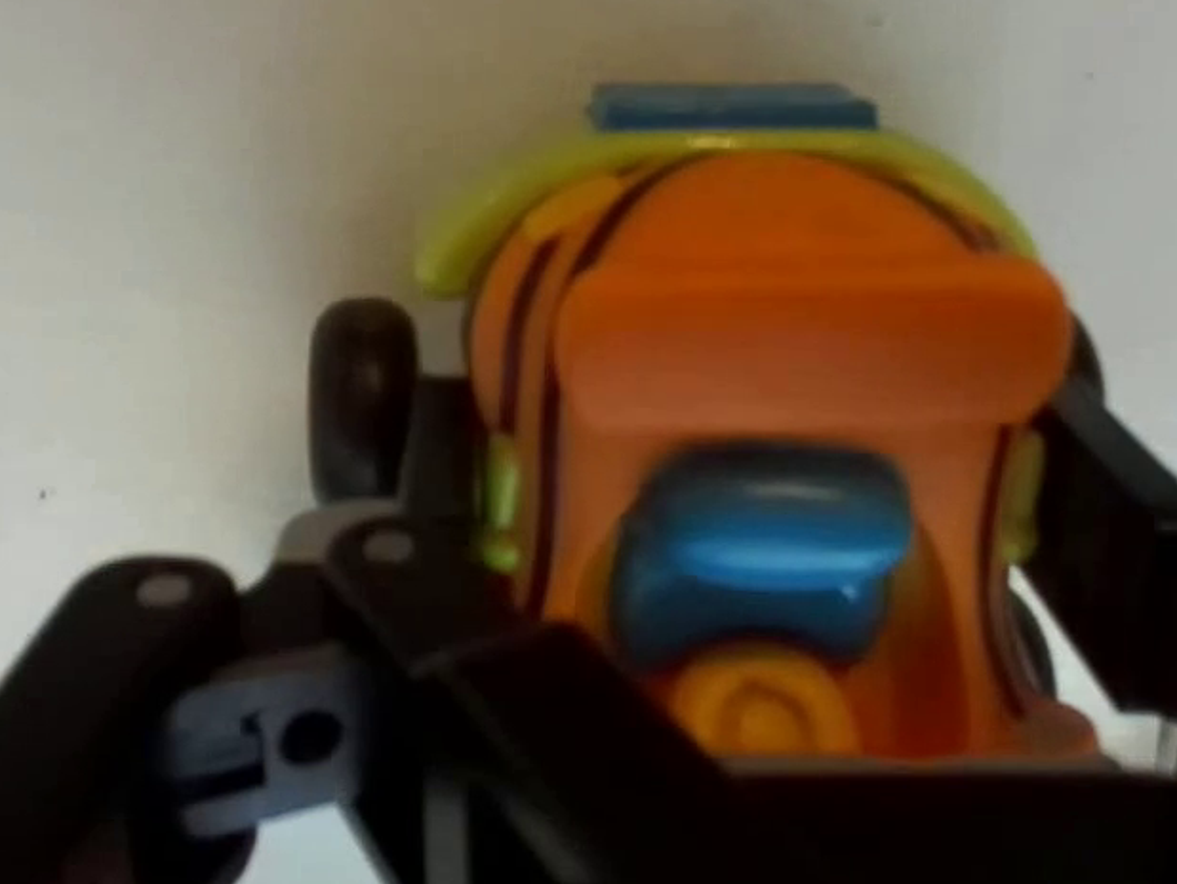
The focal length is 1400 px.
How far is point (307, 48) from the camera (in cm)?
18.0
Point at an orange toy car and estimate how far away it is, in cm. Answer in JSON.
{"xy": [724, 448], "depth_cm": 13.6}
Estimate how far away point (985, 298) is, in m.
0.13
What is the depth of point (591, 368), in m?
0.13
